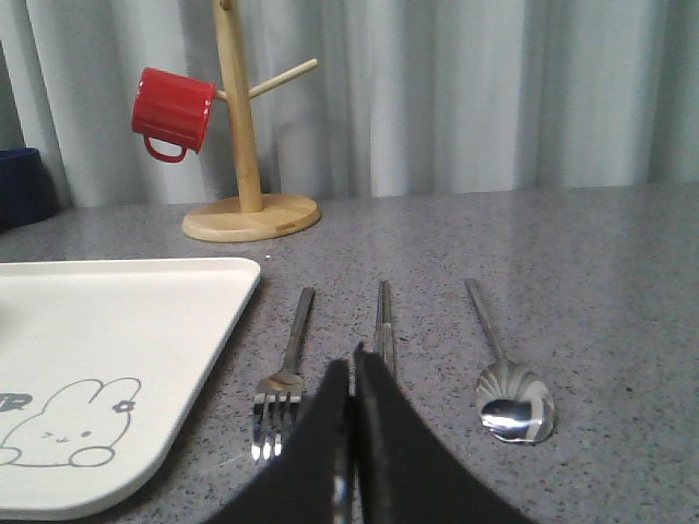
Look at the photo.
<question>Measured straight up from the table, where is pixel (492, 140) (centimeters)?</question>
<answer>about 6.0 centimetres</answer>
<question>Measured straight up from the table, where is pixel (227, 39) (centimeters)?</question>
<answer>about 18.6 centimetres</answer>
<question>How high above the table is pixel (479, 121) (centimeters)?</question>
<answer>about 8.3 centimetres</answer>
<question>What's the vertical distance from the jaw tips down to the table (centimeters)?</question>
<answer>about 10.4 centimetres</answer>
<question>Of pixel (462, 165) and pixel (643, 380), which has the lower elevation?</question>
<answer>pixel (643, 380)</answer>
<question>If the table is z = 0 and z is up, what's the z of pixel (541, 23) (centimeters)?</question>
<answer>about 18.7 centimetres</answer>
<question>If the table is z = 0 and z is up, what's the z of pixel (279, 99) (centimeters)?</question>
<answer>about 12.0 centimetres</answer>
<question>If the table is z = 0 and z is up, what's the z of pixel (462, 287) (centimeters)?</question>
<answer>about 0.0 centimetres</answer>
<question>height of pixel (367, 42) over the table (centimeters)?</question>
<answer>about 17.8 centimetres</answer>
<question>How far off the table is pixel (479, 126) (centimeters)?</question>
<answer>about 7.7 centimetres</answer>
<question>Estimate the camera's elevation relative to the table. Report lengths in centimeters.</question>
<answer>about 17.5 centimetres</answer>
